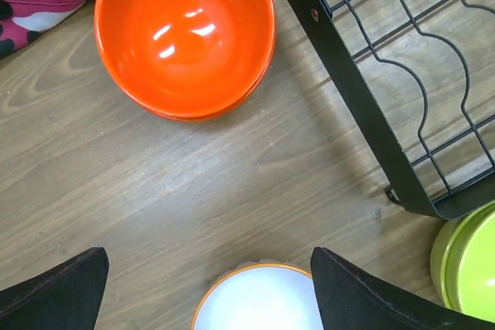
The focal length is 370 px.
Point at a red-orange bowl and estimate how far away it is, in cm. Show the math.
Location: (185, 43)
Endpoints: (99, 48), (273, 48)
Span in the image = 273 - 99 = 174 px
Physical span ≈ 10.8 cm
Depth = focal length × physical span / span in the image = 370 × 10.8 / 174 = 23.0 cm
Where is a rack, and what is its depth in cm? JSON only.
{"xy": [455, 198], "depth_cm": 25.4}
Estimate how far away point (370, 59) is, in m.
0.287
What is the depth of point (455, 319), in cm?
7.6
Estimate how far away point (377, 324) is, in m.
0.087
